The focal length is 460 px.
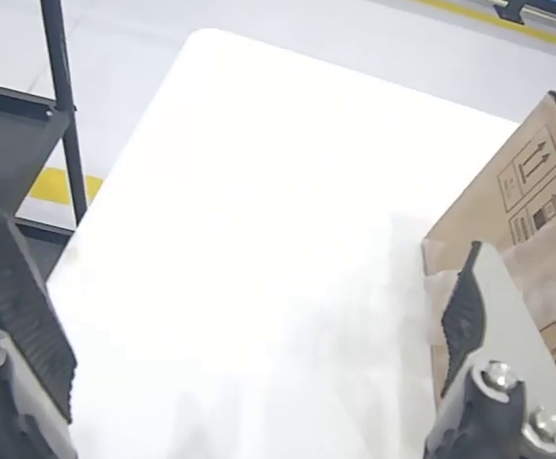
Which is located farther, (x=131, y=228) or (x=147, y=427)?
(x=131, y=228)

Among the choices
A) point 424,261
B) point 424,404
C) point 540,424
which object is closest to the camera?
point 540,424

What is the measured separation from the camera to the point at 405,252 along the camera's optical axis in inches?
15.54

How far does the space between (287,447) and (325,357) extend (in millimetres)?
66

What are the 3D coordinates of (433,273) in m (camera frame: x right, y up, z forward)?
(0.123, -0.035, 0.374)

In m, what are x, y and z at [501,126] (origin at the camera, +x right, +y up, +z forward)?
(0.261, 0.120, 0.549)

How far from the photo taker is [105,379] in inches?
10.63

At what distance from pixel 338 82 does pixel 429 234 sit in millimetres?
212

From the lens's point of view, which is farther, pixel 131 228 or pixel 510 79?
pixel 510 79

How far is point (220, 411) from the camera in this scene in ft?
0.915

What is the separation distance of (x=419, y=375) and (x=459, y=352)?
0.243 m

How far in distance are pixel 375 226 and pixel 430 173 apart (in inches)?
4.18

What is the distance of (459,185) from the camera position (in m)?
0.466

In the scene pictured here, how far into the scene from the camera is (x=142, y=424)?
10.29 inches

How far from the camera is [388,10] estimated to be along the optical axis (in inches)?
79.68

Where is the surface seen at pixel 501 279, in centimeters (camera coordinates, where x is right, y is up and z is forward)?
(5.2, -1.2, 11.0)

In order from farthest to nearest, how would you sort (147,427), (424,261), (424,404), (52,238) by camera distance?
(52,238) > (424,261) > (424,404) > (147,427)

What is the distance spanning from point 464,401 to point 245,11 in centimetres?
189.3

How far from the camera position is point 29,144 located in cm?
60.9

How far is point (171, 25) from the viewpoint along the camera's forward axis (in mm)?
1580

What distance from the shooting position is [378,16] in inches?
77.30

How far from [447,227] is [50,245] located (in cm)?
78.4

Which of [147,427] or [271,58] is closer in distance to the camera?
[147,427]
